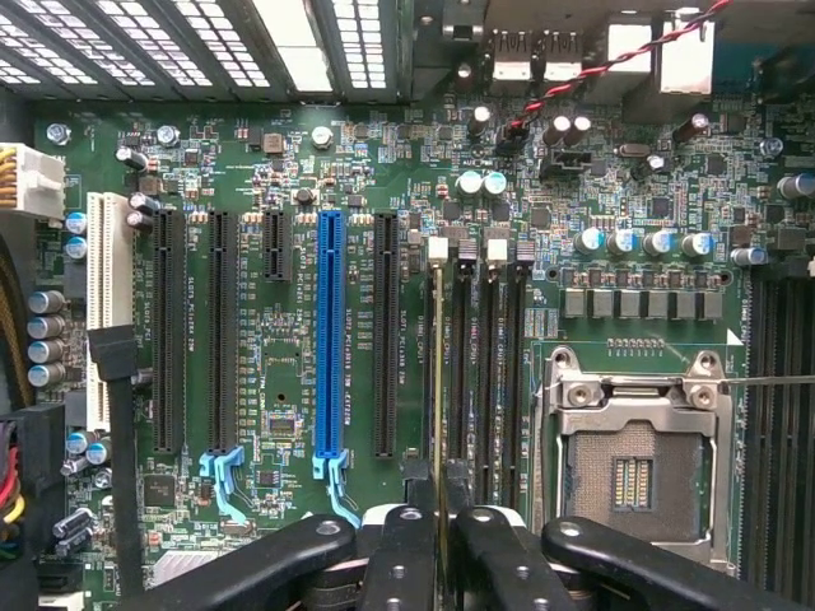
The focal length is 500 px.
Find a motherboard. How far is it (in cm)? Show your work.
Position in the image: (361, 292)
Opposite edges: (61, 357), (748, 342)
Span in pixels = √((748 - 61)² + (357 - 342)²) = 687 px
True span ≈ 26.5 cm
Depth = focal length · true span / span in pixels = 500 · 26.5 / 687 = 19.3 cm
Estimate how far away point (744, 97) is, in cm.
18.9
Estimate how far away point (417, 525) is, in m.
0.105
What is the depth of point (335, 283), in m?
0.183
